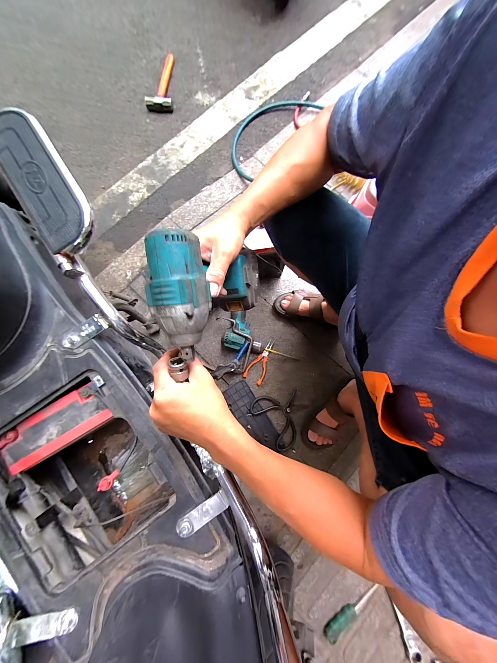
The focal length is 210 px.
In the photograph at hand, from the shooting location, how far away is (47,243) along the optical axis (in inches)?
12.54

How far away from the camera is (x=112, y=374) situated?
0.34m

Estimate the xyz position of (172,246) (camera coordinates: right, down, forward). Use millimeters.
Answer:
(-75, -84, 208)

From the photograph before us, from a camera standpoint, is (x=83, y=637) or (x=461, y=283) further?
(x=83, y=637)

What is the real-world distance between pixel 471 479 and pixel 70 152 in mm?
1489

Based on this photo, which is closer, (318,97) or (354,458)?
(354,458)

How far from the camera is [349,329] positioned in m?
0.38

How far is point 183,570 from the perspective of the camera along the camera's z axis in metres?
0.30

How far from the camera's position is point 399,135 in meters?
0.21

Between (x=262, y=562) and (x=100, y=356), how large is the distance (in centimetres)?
37.4

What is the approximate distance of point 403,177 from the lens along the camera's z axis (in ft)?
0.70

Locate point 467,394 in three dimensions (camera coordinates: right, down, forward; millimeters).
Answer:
(178, 51, 170)

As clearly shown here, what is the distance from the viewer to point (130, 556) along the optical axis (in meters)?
0.31

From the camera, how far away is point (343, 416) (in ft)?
1.98

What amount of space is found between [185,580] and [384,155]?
1.983 ft

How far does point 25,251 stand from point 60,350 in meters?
0.17

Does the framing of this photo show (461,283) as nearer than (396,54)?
Yes

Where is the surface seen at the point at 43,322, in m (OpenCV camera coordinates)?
(-0.328, -0.014, 0.335)

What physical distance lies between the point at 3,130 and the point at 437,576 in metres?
0.75

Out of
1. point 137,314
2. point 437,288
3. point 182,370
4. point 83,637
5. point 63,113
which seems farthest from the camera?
point 63,113

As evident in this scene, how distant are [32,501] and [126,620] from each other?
9.45 inches

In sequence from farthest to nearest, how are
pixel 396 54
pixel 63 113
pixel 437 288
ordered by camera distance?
pixel 396 54 → pixel 63 113 → pixel 437 288

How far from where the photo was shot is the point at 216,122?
962mm
